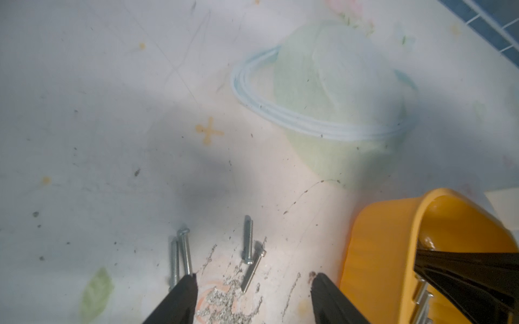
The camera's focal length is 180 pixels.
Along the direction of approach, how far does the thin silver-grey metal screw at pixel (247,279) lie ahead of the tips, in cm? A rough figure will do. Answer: 4
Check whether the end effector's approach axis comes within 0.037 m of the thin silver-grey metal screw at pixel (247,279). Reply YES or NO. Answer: NO
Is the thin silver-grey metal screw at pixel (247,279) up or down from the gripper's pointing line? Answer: down
